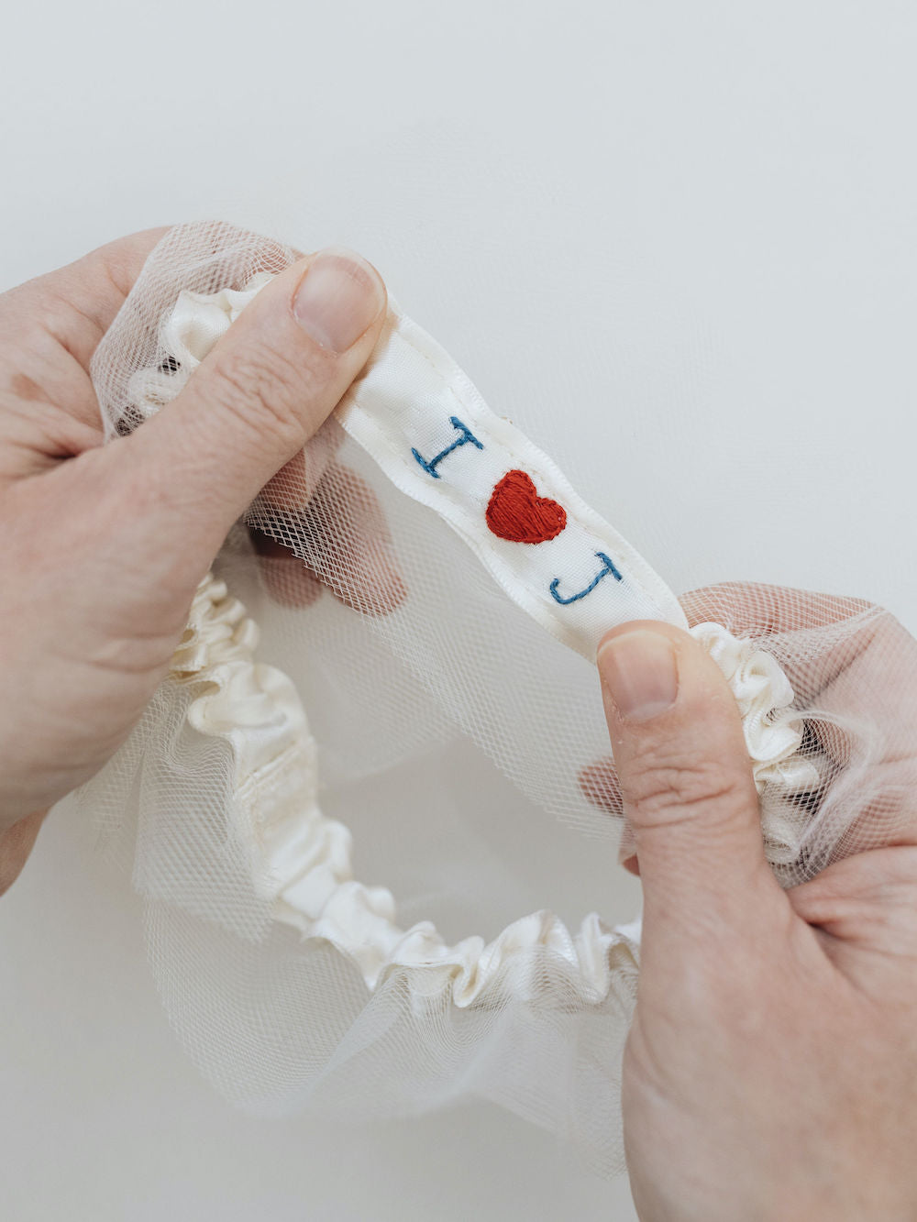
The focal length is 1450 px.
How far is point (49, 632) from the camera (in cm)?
24.1
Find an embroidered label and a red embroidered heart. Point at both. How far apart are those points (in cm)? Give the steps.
Embroidered label: at (498, 491), depth ≈ 24.1 cm
Red embroidered heart: at (524, 511), depth ≈ 24.0 cm
Gap across the image ≈ 0.5 cm
Depth gap = 24.1 − 24.0 = 0.1 cm
Total distance = √(gap across the image² + depth gap²) = √(0.5² + 0.1²) = 0.5 cm
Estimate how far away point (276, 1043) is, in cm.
28.8
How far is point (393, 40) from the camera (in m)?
0.322
